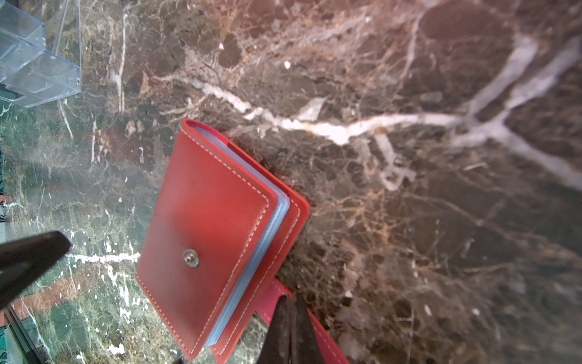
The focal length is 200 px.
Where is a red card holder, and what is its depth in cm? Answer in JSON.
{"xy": [215, 207], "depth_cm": 9.5}
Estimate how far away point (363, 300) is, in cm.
8.3
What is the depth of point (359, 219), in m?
0.083
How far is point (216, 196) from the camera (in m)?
0.094
